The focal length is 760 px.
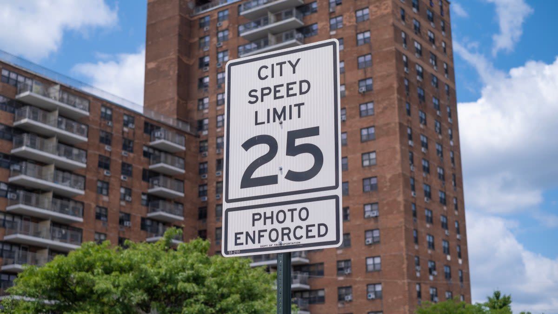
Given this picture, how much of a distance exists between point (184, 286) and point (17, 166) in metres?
31.1

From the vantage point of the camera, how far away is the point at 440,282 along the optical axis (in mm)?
74750

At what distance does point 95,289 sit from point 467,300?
170 feet

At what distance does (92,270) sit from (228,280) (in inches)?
279

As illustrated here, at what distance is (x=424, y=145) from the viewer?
7756 cm

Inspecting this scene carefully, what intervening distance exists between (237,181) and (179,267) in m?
34.0

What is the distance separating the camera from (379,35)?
76.5 m

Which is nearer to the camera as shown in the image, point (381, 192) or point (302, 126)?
point (302, 126)

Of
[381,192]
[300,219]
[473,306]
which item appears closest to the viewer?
[300,219]

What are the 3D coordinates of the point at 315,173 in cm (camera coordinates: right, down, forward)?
(26, 12, 538)

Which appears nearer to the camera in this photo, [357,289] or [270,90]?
[270,90]

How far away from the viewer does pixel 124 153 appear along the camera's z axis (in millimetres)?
73688

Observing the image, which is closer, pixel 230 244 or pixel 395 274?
pixel 230 244

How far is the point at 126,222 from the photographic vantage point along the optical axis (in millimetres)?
72688

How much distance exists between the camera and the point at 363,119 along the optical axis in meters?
75.1

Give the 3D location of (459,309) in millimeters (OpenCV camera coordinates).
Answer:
(14490, 12265, 60875)

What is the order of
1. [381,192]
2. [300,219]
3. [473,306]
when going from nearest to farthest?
[300,219], [473,306], [381,192]

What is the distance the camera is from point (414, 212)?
73312 mm

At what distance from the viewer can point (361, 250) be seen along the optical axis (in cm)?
7188

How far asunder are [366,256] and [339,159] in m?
67.3

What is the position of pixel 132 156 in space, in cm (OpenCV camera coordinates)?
(-1442, -5, 7462)

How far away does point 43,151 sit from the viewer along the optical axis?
63.4m

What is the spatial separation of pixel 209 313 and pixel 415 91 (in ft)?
151
